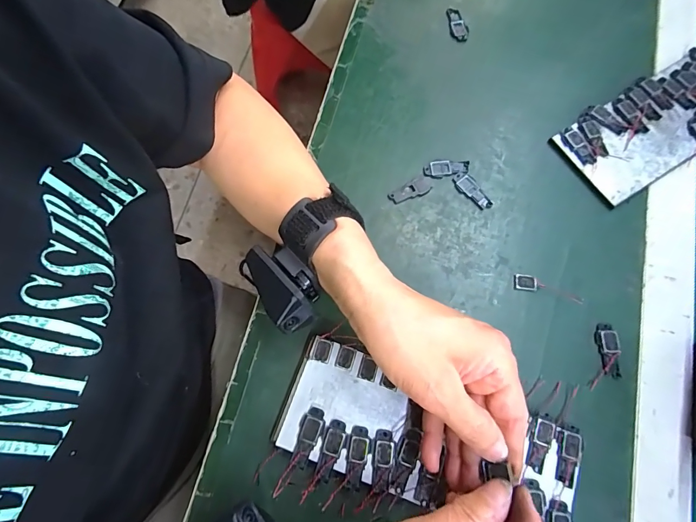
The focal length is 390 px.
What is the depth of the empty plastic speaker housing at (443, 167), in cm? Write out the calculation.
Opposite edges: (423, 170), (468, 167)
Physical span ≈ 4.0 cm
Span in the image = √((468 - 423)² + (170 - 167)²) = 45 px
Distance = focal length × physical span / span in the image = 390 × 4.0 / 45 = 34.7 cm
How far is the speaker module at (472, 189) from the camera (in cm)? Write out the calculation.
Opposite edges: (457, 175), (490, 208)
Physical span ≈ 4.1 cm
Span in the image = √((490 - 457)² + (208 - 175)²) = 47 px
Distance = focal length × physical span / span in the image = 390 × 4.1 / 47 = 34.0 cm
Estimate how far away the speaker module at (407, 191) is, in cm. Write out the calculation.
Opposite edges: (391, 200), (431, 180)
Physical span ≈ 3.9 cm
Span in the image = √((431 - 391)² + (200 - 180)²) = 45 px
Distance = focal length × physical span / span in the image = 390 × 3.9 / 45 = 33.8 cm
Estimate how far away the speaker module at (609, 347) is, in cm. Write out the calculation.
Opposite edges: (603, 323), (614, 378)
Physical span ≈ 4.3 cm
Span in the image = √((614 - 603)² + (378 - 323)²) = 56 px
Distance = focal length × physical span / span in the image = 390 × 4.3 / 56 = 29.9 cm
